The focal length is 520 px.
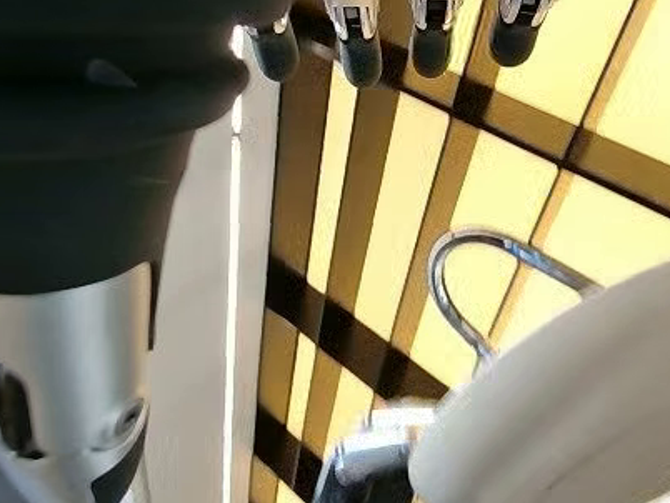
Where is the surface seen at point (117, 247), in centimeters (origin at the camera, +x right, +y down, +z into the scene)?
(-2.7, -0.1, 6.8)

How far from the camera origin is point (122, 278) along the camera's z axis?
0.237ft

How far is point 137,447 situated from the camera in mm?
91

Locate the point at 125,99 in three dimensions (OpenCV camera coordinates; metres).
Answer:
(-0.023, -0.017, 0.058)

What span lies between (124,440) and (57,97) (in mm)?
55

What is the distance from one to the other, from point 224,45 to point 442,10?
117 millimetres

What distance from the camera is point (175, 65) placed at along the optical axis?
0.061m

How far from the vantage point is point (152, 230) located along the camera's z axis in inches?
2.81

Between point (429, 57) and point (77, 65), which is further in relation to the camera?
point (429, 57)

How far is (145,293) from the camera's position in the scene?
0.078 metres

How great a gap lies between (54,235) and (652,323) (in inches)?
9.12

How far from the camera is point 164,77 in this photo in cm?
6.1

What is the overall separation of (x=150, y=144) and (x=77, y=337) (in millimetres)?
28

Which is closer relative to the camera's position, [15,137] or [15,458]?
[15,137]

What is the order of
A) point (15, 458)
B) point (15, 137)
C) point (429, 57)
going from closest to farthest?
1. point (15, 137)
2. point (15, 458)
3. point (429, 57)

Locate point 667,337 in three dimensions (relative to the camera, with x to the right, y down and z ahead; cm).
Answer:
(14.2, 3.7, 22.0)

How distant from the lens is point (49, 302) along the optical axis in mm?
68

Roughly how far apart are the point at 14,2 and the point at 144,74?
1.4cm

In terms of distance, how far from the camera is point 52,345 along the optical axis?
7.1 cm

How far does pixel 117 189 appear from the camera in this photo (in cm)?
6.4

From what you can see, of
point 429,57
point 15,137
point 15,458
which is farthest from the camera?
point 429,57

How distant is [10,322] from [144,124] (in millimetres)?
30
